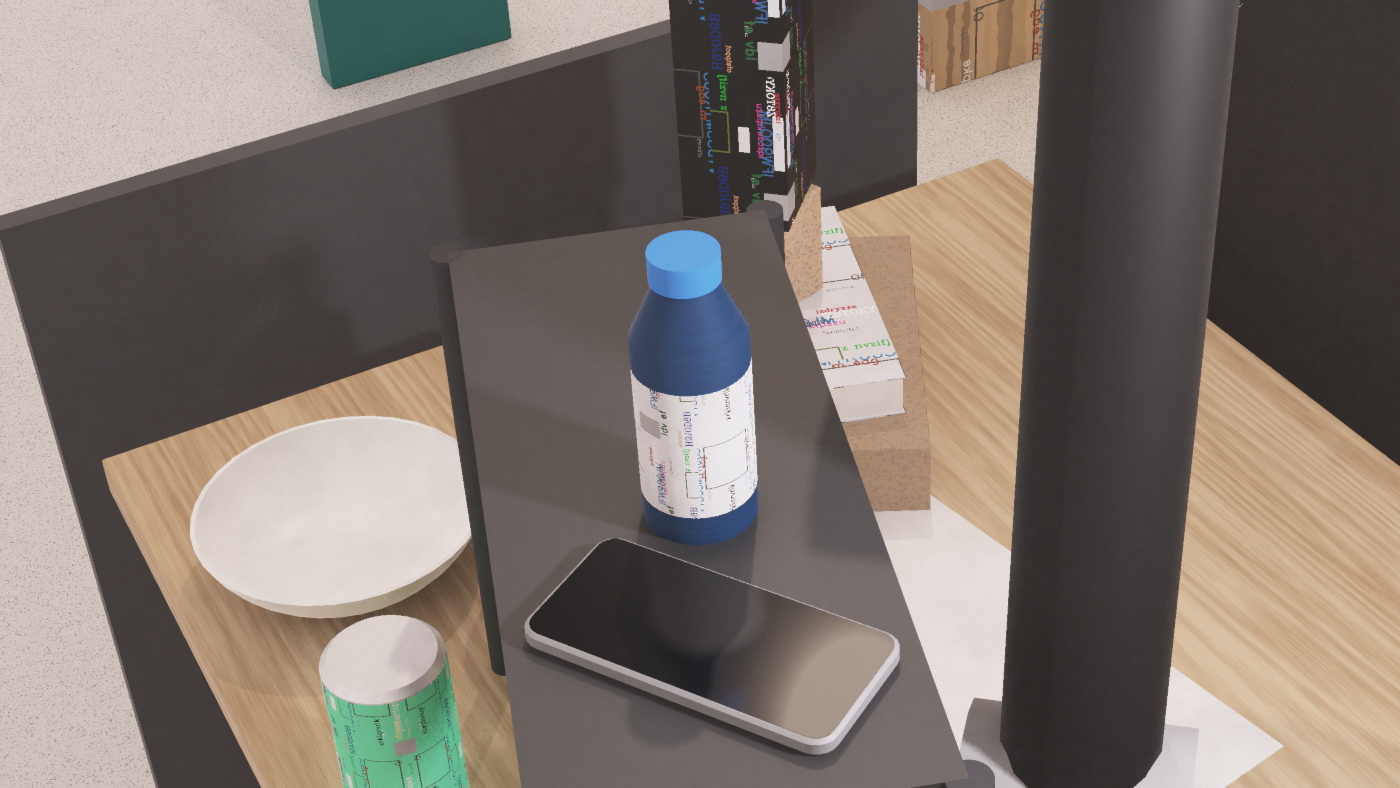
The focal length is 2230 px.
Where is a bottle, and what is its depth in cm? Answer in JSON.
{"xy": [693, 396], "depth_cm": 89.9}
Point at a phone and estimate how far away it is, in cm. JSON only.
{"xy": [715, 644], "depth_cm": 88.6}
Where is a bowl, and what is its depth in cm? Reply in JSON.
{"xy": [334, 516], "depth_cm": 142.7}
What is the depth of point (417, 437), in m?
1.432
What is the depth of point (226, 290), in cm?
163.4
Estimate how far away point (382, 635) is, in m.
1.161
